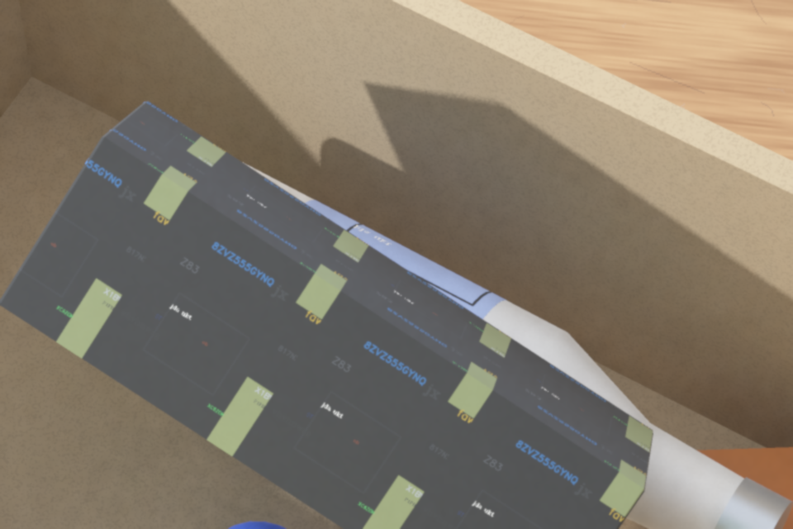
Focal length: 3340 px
Which is farther away in this picture, point x=684, y=97 or point x=686, y=129?
Options: point x=686, y=129 | point x=684, y=97

point x=684, y=97

Point x=96, y=255 — depth?
Options: 1.02 m | 0.54 m

1.02 m

Along the viewing direction, how far away is point x=258, y=166?
Options: 0.72 m | 1.22 m

1.22 m

Find the distance between point x=742, y=83 and the camera.
Options: 1.27 m | 2.65 m | 1.83 m

1.27 m

What's the depth to point x=752, y=464?
Options: 1.13 m | 1.96 m | 3.41 m

1.13 m

What's the length of the vector from point x=684, y=97 to point x=752, y=464?
Options: 0.11 m | 0.19 m

0.19 m

From where this photo was taken, how far away is point x=334, y=499?
Options: 0.25 m | 1.03 m | 0.41 m | 0.65 m

1.03 m

So how far is point x=96, y=255 from point x=742, y=83?
Options: 0.08 m | 0.34 m | 0.68 m | 0.17 m

0.34 m

